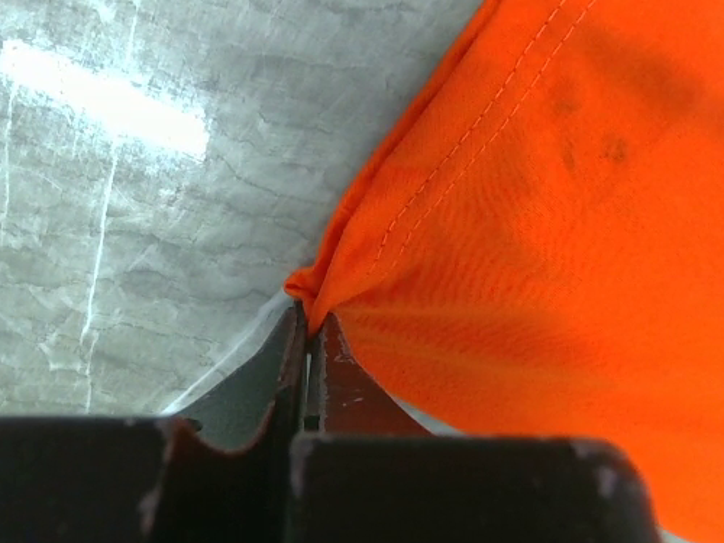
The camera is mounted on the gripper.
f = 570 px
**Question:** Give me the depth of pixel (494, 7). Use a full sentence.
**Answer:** In camera coordinates, pixel (494, 7) has a depth of 12.2 centimetres.

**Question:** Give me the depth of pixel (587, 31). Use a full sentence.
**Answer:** In camera coordinates, pixel (587, 31) has a depth of 12.6 centimetres.

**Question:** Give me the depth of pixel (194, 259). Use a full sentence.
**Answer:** In camera coordinates, pixel (194, 259) has a depth of 14.1 centimetres.

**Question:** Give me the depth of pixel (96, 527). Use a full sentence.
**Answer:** In camera coordinates, pixel (96, 527) has a depth of 3.0 centimetres.

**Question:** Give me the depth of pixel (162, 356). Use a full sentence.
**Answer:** In camera coordinates, pixel (162, 356) has a depth of 15.4 centimetres.

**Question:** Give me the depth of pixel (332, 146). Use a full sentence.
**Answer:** In camera coordinates, pixel (332, 146) has a depth of 13.2 centimetres.

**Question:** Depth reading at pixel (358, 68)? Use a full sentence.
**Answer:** Pixel (358, 68) has a depth from the camera of 12.4 centimetres.

